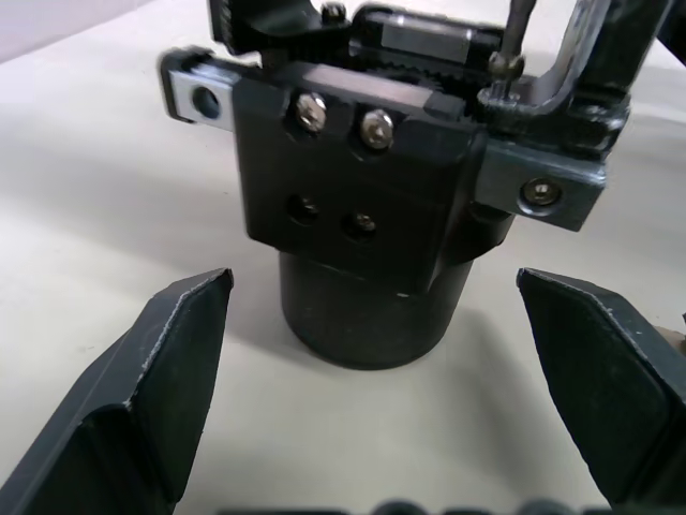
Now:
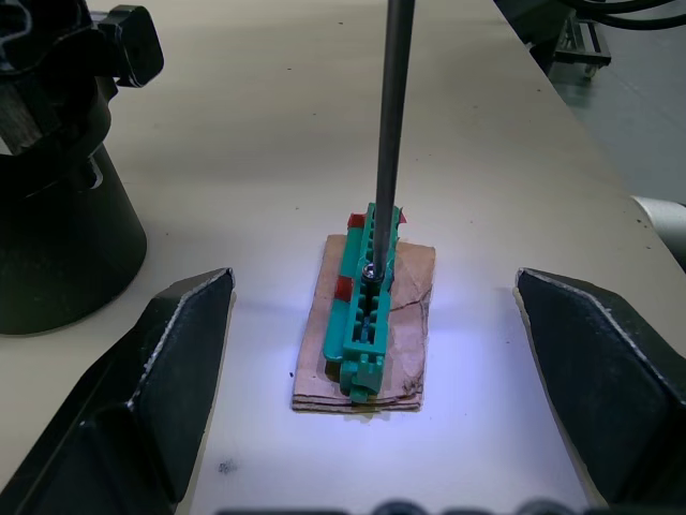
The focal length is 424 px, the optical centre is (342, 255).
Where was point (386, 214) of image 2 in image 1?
moved
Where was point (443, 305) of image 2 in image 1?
out of view
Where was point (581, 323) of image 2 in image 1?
on the gripper
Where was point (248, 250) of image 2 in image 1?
hidden
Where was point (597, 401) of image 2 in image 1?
on the gripper
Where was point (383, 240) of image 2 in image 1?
moved
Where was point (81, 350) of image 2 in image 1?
[416, 390]
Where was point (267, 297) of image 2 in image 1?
hidden
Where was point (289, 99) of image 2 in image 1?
hidden
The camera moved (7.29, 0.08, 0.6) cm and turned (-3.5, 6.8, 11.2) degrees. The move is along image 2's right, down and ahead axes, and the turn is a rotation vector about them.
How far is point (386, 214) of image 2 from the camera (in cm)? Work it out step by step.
In image 1: it moved, so can't triangulate
Estimated depth ≈ 8.0 cm
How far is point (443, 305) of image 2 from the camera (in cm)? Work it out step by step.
In image 1: out of view, so can't triangulate
Estimated depth ≈ 10.6 cm
